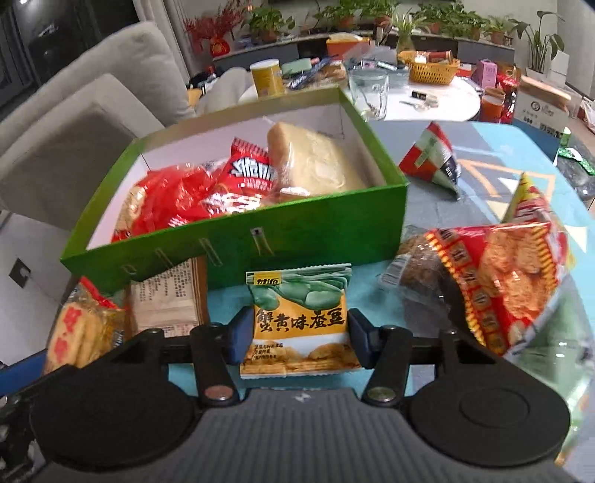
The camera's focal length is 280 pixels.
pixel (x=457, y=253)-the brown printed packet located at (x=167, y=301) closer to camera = Pixel (x=457, y=253).
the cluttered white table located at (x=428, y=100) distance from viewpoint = 0.560m.
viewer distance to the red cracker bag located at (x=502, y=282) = 0.123m.
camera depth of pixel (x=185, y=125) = 0.292m.
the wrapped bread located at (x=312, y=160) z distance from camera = 0.205m.
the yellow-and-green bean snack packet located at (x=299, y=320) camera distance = 0.136m.
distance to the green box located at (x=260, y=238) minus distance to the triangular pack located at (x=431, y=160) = -0.057m.
